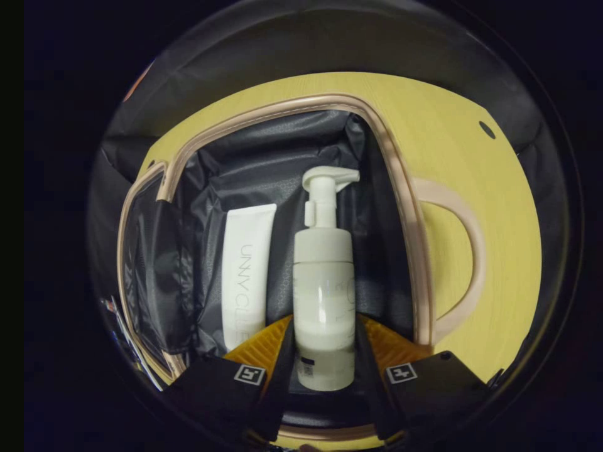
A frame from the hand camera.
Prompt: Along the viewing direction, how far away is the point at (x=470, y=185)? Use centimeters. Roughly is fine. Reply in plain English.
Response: About 19 cm from the camera.

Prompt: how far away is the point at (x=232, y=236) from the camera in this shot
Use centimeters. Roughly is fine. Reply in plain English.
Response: It's about 21 cm away.

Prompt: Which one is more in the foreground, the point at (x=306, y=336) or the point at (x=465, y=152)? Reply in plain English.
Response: It's the point at (x=306, y=336).

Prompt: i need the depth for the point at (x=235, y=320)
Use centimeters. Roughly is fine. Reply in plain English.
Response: Somewhere near 18 cm.

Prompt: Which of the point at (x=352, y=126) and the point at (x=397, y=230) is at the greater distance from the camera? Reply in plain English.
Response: The point at (x=352, y=126), I'd say.

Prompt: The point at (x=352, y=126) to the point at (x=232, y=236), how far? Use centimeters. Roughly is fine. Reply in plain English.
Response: Approximately 18 cm.

